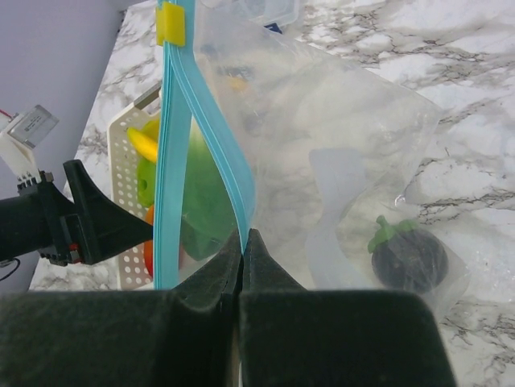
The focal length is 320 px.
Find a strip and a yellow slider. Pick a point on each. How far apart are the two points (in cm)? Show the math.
Strip: at (243, 235), depth ≈ 12.0 cm
Yellow slider: at (170, 24), depth ≈ 11.6 cm
Offset in the image plane ≈ 8.3 cm
Depth offset = 12.0 - 11.6 = 0.4 cm
Straight-line distance = sqrt(offset in the image plane^2 + depth offset^2) = sqrt(8.3^2 + 0.4^2) = 8.3 cm
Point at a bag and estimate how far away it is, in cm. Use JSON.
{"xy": [338, 137], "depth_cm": 39.6}
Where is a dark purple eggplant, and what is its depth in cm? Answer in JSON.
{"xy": [409, 256], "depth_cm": 31.9}
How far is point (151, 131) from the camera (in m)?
0.510
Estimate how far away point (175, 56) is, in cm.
12.0
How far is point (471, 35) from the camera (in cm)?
35.5
